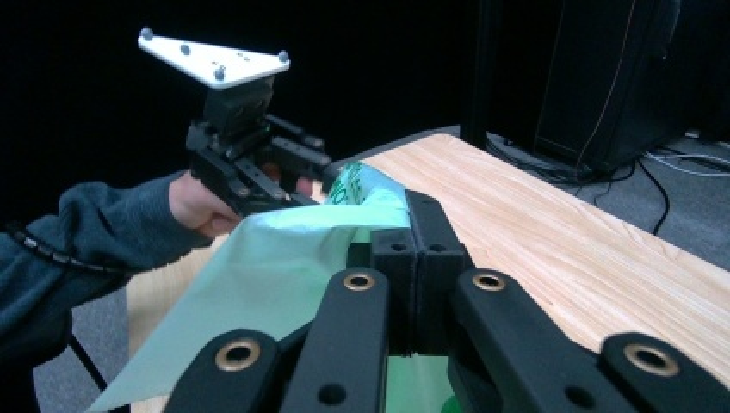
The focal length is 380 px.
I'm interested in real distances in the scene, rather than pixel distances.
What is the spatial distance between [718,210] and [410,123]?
1.215m

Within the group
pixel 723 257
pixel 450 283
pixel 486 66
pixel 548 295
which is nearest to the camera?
pixel 450 283

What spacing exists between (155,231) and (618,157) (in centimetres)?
176.4

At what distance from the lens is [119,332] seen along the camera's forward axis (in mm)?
1207

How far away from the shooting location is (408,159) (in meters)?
0.689

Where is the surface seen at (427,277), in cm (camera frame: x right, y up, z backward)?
(1.3, -1.5, -7.8)

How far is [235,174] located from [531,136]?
166.3 centimetres

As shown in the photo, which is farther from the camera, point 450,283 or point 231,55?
point 231,55

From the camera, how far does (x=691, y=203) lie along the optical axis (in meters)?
1.453

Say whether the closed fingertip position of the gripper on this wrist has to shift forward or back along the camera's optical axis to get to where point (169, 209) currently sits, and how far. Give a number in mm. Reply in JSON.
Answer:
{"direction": "forward", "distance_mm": 197}

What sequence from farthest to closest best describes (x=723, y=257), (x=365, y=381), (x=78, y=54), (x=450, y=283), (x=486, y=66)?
(x=486, y=66) > (x=723, y=257) > (x=78, y=54) > (x=450, y=283) > (x=365, y=381)

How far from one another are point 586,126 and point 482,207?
1.196 m

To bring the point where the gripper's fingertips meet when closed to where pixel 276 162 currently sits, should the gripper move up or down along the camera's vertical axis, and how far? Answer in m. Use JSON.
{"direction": "up", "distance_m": 0.040}

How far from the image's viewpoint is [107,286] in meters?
0.351

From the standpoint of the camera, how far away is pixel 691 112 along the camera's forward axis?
174.7 centimetres

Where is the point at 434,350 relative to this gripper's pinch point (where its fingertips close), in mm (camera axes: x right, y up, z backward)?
(6, -25, 32)

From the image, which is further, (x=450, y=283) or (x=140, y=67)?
(x=140, y=67)

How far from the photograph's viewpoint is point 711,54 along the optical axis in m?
1.555

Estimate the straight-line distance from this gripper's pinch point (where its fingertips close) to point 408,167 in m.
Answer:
0.563

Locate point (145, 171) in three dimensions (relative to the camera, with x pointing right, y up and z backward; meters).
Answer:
(-0.650, 0.103, -1.105)

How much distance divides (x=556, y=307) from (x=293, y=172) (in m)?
0.309

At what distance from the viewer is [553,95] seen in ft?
4.935

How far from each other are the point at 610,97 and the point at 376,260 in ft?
5.349

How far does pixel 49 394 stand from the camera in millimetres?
1067

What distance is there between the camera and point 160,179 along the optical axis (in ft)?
1.062

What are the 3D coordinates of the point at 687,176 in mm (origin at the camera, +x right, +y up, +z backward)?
(1393, 127, -1600)

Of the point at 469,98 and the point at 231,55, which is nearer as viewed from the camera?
the point at 231,55
